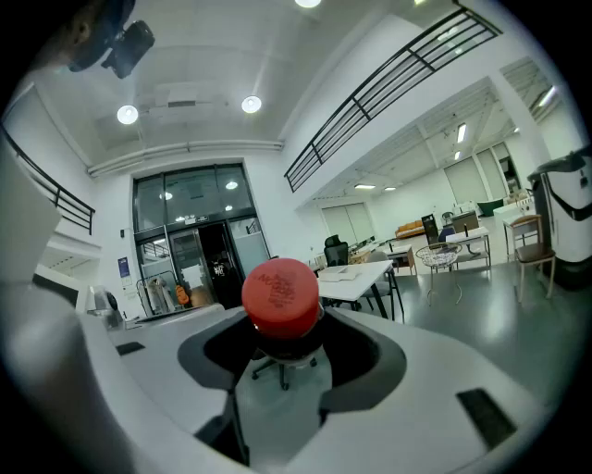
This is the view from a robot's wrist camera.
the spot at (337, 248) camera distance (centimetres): 219.5
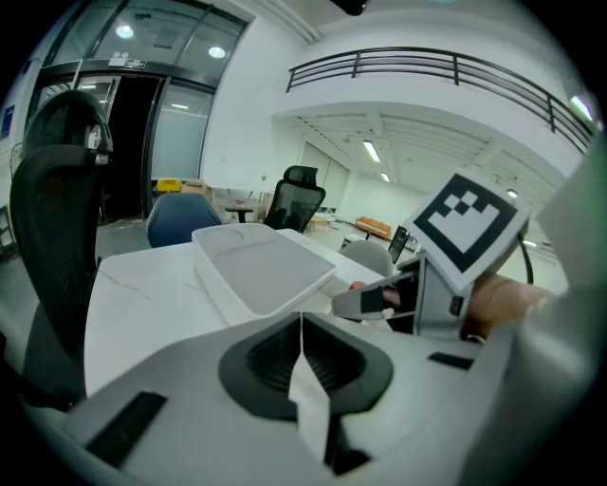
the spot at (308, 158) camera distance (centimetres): 382.3
